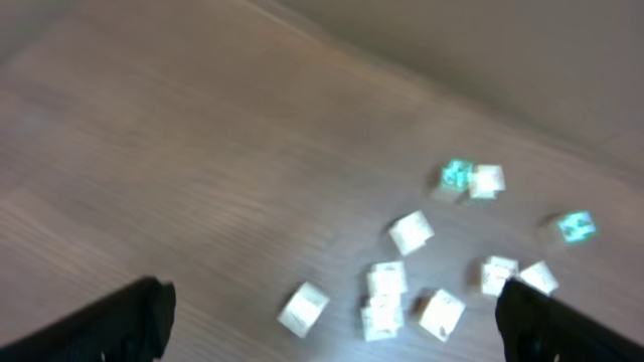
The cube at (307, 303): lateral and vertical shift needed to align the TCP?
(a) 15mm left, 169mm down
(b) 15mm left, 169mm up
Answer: (a)
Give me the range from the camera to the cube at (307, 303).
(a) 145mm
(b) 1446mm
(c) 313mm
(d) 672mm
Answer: (c)
